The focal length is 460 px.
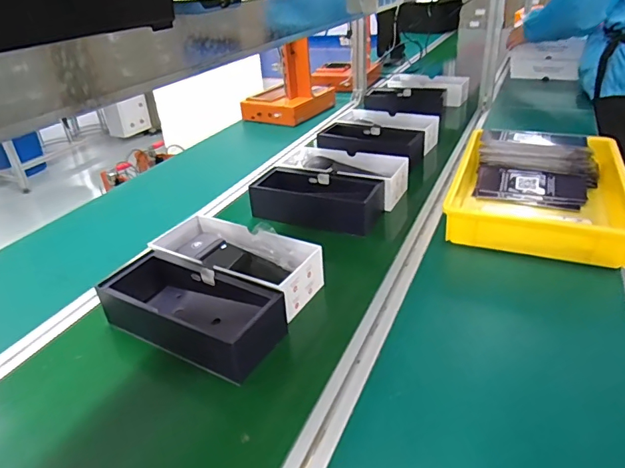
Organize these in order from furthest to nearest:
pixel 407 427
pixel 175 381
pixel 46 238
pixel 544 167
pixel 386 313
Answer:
pixel 46 238 > pixel 544 167 > pixel 175 381 > pixel 386 313 > pixel 407 427

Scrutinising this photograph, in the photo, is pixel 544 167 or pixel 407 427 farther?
pixel 544 167

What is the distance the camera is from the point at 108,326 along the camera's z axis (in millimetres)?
697

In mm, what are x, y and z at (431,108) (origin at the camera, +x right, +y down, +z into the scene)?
(390, -414, 1508)

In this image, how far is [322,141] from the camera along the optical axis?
113.1cm

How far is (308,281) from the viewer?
693 millimetres

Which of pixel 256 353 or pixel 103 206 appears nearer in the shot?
pixel 256 353

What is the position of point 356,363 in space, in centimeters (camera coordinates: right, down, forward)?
(5.7, 16.9, 59.9)

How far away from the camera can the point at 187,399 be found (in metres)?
0.737

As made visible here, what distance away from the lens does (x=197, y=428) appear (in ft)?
2.459

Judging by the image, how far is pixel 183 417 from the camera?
73.6 centimetres

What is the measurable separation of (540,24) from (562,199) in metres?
0.885

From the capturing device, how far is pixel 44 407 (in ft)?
2.011

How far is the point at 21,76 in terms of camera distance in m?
0.330

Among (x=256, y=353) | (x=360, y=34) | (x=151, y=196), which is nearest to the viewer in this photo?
(x=256, y=353)

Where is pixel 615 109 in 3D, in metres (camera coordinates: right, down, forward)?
(0.951, -0.391, 1.440)

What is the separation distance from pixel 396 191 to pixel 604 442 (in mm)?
576

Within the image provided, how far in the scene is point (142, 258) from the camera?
0.719 m

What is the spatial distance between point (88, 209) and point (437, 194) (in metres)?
0.961

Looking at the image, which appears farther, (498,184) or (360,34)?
(360,34)

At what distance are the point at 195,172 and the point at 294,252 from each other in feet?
2.742

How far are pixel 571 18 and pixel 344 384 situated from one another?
1.403 meters

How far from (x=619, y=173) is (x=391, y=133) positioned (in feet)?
1.681
